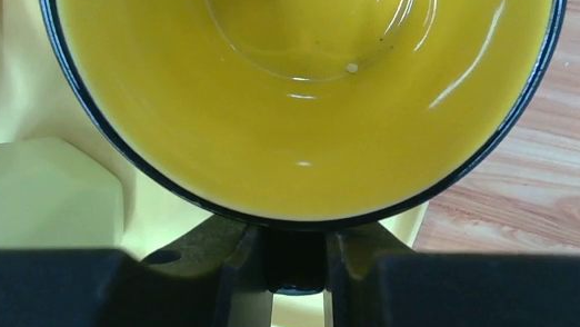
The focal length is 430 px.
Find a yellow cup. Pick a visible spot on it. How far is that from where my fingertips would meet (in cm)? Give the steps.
Where the fingertips would meet: at (300, 178), depth ≈ 14.9 cm
Yellow cup: at (306, 38), depth ≈ 14.0 cm
Ahead = object depth - fingertip depth = 14.0 - 14.9 = -0.9 cm
Right of the fingertips ≈ 0.2 cm
Down from the fingertips ≈ -4.6 cm
Total distance = √(ahead² + right² + down²) = √((-0.9)² + 0.2² + (-4.6)²) = 4.7 cm
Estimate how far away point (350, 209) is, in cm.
8.6
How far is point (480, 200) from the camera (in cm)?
18.5
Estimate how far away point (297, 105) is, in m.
0.123
